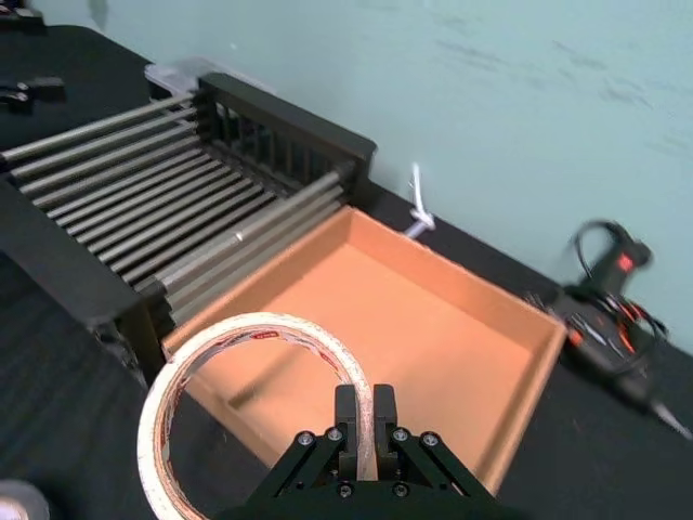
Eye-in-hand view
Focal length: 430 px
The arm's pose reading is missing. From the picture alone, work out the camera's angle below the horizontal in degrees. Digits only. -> 43
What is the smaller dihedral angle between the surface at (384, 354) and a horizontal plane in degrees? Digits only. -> 1
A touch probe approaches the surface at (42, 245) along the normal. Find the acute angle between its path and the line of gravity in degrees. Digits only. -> 1
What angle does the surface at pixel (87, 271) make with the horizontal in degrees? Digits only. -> 1
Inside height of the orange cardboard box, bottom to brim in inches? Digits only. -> 1.5
